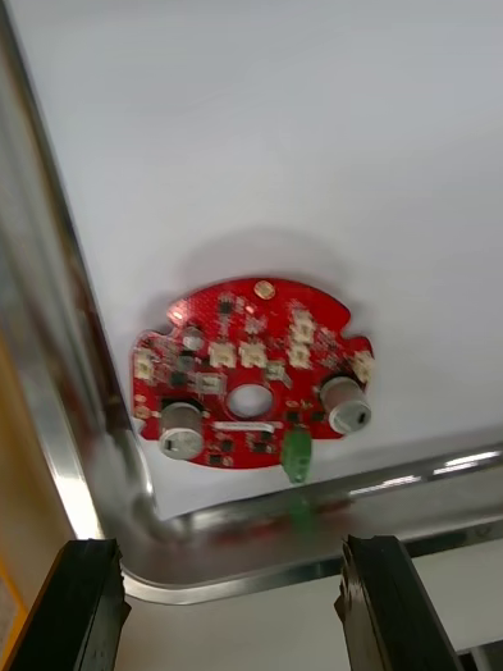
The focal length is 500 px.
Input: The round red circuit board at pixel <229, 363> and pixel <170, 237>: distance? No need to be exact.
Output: About 5 centimetres.
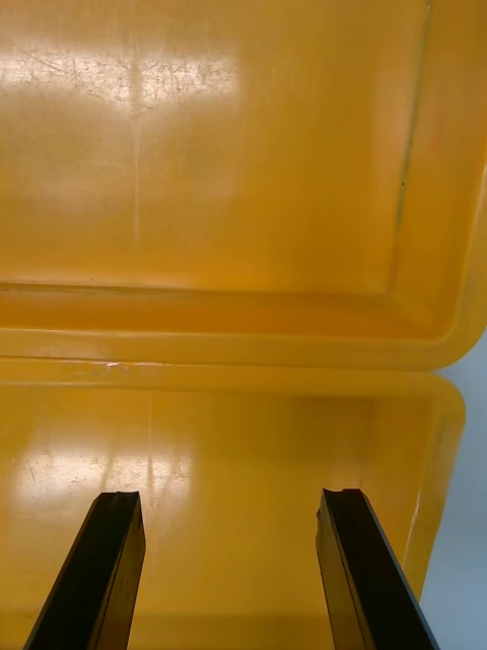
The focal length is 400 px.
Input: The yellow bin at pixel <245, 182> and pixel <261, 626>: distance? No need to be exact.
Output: About 34 centimetres.
